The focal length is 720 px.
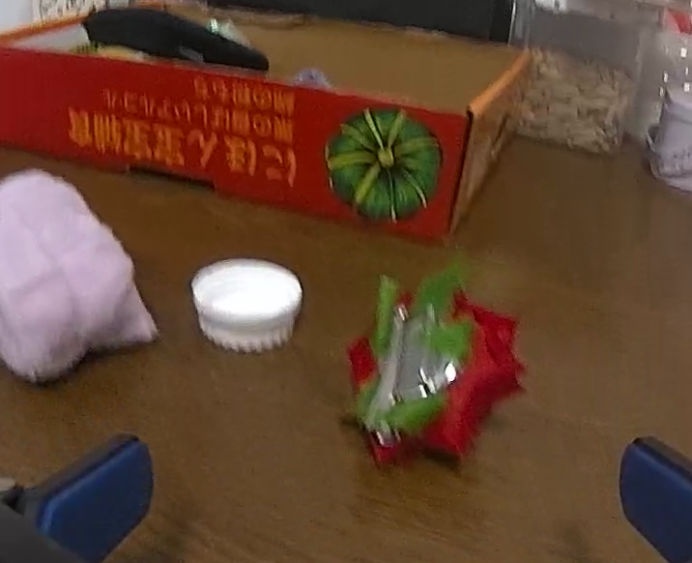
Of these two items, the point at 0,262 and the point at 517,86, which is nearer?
the point at 0,262

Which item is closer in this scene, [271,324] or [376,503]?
[376,503]

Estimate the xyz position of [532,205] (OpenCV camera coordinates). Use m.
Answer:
(0.111, -0.045, 0.419)

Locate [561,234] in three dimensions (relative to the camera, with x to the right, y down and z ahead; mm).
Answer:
(118, -26, 383)

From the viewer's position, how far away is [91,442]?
0.211 metres

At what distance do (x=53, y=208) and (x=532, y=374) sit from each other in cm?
19.2

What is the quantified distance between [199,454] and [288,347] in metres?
0.065

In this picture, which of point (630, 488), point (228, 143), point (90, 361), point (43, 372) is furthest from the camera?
point (228, 143)

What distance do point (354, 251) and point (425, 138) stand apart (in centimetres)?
6.3

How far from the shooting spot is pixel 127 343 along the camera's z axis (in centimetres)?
25.3

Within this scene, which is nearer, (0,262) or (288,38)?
(0,262)

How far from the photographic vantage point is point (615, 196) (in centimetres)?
44.7

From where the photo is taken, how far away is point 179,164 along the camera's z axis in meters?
0.389

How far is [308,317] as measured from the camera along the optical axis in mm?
287

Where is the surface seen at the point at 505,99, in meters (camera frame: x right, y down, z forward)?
(0.095, -0.109, 0.414)

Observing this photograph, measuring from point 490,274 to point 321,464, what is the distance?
0.154m

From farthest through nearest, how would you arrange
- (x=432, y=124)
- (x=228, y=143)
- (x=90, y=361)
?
(x=228, y=143), (x=432, y=124), (x=90, y=361)

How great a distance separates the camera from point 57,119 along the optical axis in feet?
1.329

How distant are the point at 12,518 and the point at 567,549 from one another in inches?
6.21

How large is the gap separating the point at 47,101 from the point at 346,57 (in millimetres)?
248

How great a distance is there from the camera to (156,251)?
1.066ft

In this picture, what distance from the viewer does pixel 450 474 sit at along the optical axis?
0.214 meters

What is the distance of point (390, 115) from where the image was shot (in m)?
0.331
